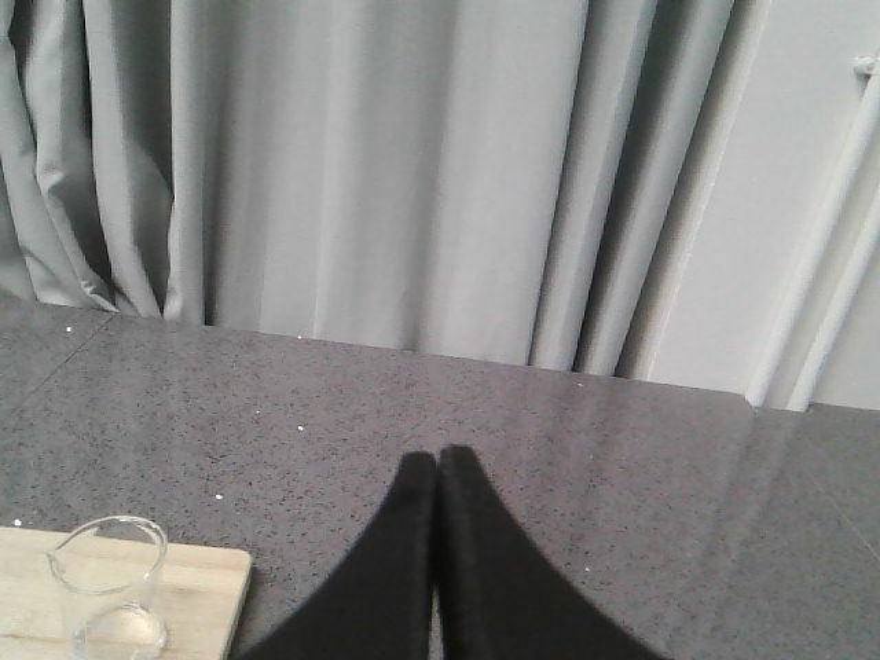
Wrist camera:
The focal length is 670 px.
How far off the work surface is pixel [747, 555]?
0.0cm
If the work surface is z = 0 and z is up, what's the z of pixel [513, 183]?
19.1cm
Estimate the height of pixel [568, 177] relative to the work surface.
20.4cm
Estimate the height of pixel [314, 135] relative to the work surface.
20.5cm
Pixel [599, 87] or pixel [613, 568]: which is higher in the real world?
Pixel [599, 87]
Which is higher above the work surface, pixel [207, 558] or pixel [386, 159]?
Pixel [386, 159]
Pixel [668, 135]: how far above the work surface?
25.5cm
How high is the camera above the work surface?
32.8cm
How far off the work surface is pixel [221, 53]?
26.5cm
